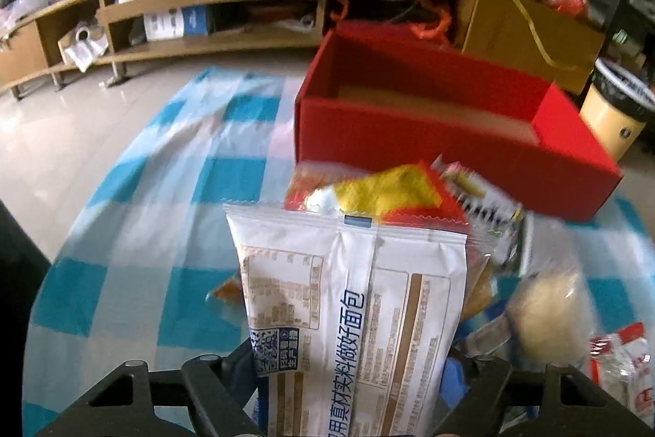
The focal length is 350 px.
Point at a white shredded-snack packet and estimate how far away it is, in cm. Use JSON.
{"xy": [353, 305], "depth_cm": 11.8}
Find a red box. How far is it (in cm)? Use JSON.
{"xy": [382, 99], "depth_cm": 36.3}
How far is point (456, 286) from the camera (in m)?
0.113
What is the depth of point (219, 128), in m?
0.301
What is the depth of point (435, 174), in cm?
21.5
